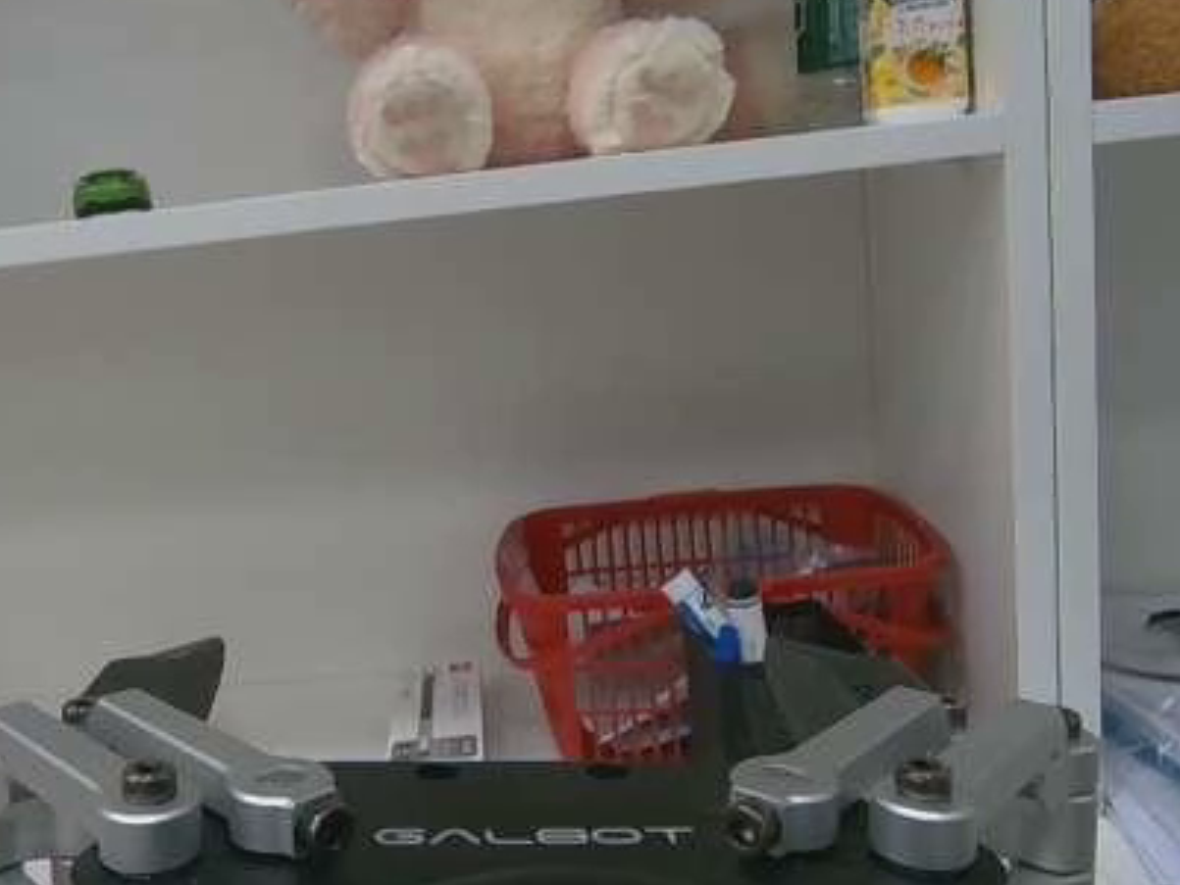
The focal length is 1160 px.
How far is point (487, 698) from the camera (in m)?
0.783
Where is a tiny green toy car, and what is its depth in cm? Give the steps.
Pixel: (107, 195)
Endpoints: (72, 197), (148, 186)
Apparent size = sqrt((148 - 72)^2 + (197 - 186)^2) = 77 px
Real size ≈ 3.9 cm
Depth = focal length * real size / apparent size = 1160 * 3.9 / 77 = 58.8 cm
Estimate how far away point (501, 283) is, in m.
0.782
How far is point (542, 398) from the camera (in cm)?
79.4
